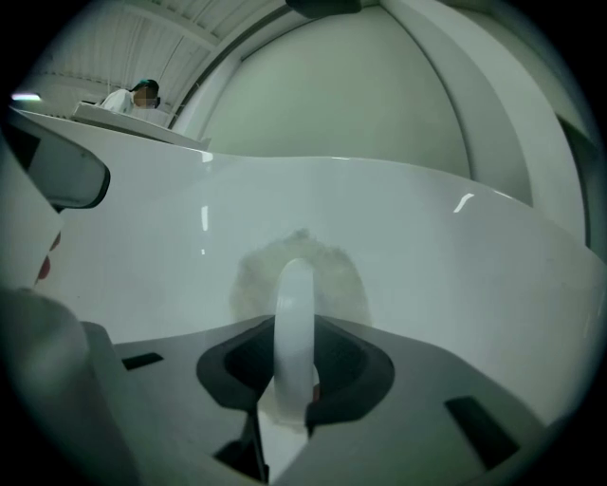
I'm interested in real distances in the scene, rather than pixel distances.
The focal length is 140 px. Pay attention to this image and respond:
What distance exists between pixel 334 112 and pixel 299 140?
0.545ft

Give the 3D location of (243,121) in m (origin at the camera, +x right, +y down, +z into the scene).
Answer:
(-0.363, -0.717, 0.666)

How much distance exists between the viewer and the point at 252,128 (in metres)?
0.602

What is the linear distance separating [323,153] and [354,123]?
0.147 meters

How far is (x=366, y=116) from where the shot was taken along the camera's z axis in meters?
0.355

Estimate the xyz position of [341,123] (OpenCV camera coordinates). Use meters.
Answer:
(0.126, -0.398, 0.392)

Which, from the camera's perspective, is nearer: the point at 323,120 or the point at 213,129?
the point at 323,120

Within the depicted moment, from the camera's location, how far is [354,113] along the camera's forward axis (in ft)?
1.225

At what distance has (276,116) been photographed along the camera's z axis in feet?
1.754

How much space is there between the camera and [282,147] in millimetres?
491

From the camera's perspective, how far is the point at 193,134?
3.098 feet

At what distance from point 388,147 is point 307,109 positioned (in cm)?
37.5

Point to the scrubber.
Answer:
[299,276]

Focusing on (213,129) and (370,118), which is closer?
(370,118)

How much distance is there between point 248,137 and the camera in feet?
1.994

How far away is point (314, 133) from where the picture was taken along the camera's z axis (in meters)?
0.435

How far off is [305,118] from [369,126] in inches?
10.10
